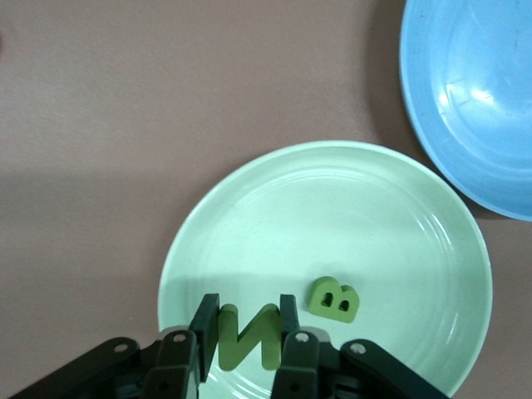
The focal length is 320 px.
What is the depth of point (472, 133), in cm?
20.0
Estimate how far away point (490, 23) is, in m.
0.191
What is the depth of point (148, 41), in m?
0.187
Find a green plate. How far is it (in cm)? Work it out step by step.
Location: (353, 212)
Edges: (187, 219), (491, 287)
Span in pixels = √((491 − 187)² + (287 − 219)²) = 312 px
Real span ≈ 18.3 cm
Distance from the camera = focal length × real span ÷ span in pixels = 320 × 18.3 ÷ 312 = 18.8 cm
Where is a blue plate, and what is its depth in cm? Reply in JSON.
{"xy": [466, 49], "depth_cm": 19.2}
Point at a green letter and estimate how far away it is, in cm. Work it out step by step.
Location: (335, 302)
Edges: (312, 293), (358, 305)
Span in pixels = √((358 − 312)² + (305 − 293)²) = 48 px
Real span ≈ 3.1 cm
Distance from the camera = focal length × real span ÷ span in pixels = 320 × 3.1 ÷ 48 = 20.7 cm
